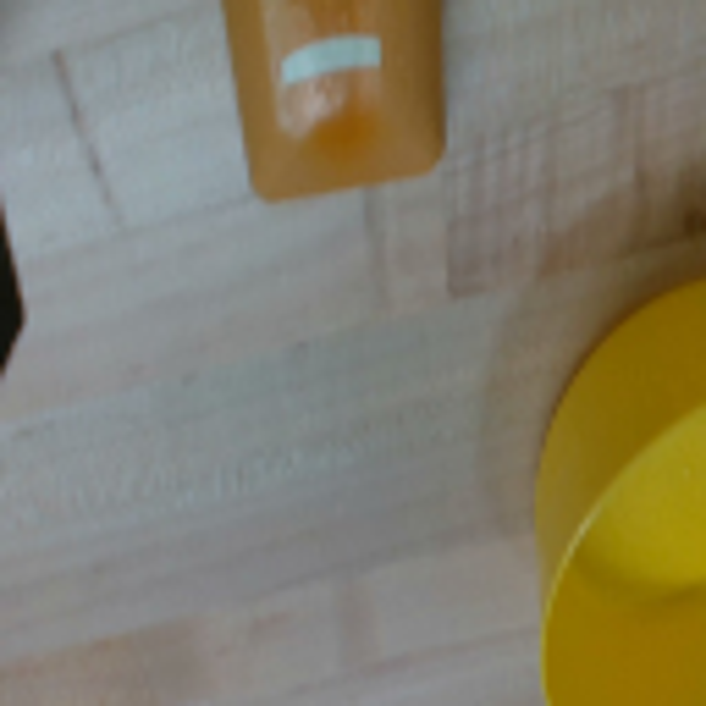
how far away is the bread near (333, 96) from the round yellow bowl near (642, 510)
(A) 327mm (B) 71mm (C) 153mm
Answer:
C
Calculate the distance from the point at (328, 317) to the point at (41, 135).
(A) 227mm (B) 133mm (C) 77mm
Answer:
C
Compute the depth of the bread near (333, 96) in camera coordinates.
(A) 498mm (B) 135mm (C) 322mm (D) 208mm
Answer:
B
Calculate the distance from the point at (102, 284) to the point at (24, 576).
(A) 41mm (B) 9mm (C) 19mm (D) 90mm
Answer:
D
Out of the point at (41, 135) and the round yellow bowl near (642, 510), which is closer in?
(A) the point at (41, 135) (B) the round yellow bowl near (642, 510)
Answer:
A
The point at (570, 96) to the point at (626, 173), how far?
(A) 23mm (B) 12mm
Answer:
A
